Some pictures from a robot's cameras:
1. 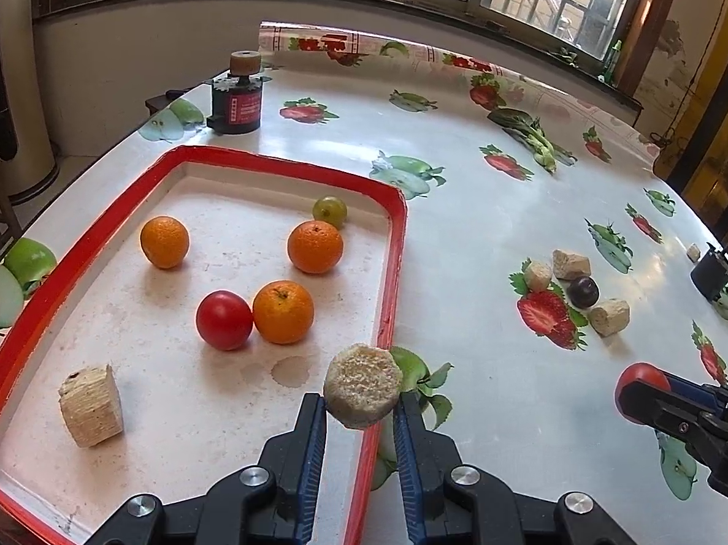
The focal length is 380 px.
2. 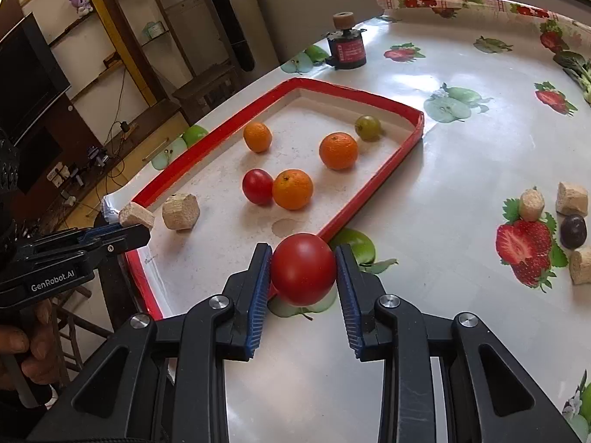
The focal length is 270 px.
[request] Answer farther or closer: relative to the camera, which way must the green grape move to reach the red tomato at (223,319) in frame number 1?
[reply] Closer
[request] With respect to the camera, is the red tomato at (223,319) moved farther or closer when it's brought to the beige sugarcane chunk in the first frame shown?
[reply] Closer
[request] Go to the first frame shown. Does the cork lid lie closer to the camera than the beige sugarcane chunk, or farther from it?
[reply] Farther
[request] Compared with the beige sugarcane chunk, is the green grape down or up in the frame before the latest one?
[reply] Up
